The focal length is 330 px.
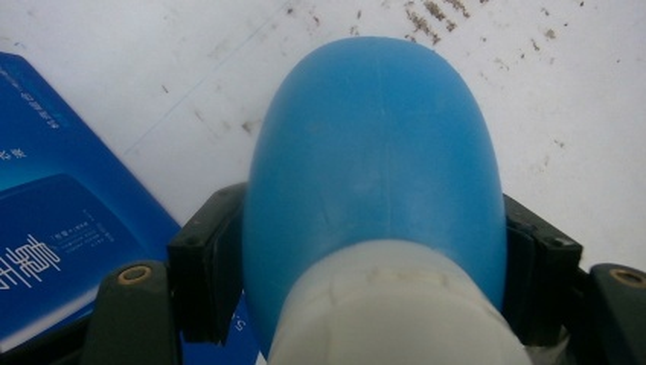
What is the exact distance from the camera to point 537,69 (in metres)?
0.204

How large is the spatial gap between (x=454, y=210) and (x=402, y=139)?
0.063 feet

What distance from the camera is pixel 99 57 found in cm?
21.0

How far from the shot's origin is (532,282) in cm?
7.5

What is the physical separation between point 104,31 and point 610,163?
338 millimetres

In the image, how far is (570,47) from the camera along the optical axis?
20.0cm

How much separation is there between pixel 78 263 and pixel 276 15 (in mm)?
171

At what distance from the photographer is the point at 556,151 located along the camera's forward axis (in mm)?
215

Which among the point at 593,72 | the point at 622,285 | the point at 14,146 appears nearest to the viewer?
the point at 622,285

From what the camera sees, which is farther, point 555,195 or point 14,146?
point 555,195

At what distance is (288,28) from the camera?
0.202 metres

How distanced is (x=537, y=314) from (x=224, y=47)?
0.206 metres

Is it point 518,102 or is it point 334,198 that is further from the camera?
point 518,102

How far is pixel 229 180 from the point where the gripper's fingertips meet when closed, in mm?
135

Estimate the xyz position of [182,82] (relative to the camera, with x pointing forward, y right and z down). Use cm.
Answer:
(21.2, -9.1, -6.5)

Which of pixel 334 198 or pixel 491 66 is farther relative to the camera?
pixel 491 66

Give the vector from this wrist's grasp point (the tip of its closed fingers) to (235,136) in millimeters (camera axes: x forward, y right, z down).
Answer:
(105, -68, -38)

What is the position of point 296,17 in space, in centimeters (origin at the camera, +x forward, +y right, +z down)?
(20.1, -1.6, -10.1)

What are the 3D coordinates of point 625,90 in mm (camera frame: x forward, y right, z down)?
(205, 189, -58)

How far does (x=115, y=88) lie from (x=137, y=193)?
0.070 m

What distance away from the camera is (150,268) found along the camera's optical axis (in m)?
0.069

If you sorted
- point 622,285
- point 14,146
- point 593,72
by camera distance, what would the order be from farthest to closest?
point 593,72, point 14,146, point 622,285

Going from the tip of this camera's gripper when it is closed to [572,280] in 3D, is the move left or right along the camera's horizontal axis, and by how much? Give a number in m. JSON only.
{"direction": "right", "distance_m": 0.046}

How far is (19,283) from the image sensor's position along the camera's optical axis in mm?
127

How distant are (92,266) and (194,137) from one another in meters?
0.098

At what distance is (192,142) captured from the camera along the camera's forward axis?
0.724 ft

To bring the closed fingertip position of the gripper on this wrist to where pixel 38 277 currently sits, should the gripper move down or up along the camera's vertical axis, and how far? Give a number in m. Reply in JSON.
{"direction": "down", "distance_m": 0.031}
